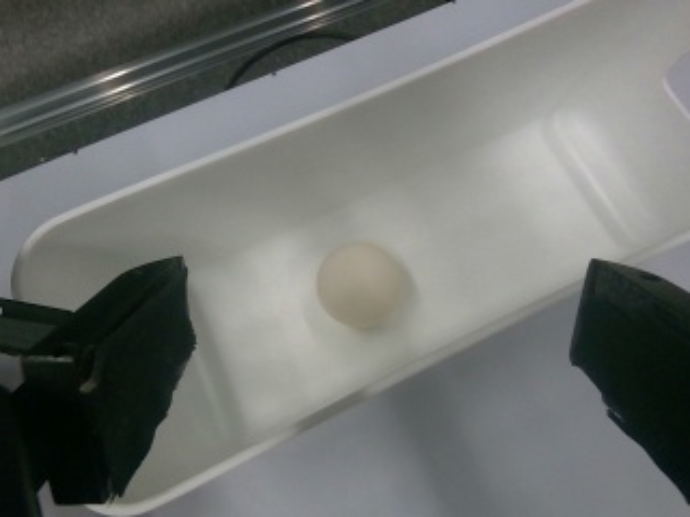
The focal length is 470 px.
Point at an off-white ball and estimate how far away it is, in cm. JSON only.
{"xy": [361, 285], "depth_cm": 24.5}
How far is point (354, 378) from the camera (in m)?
0.230
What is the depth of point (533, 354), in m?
0.232
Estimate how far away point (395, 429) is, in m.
0.224
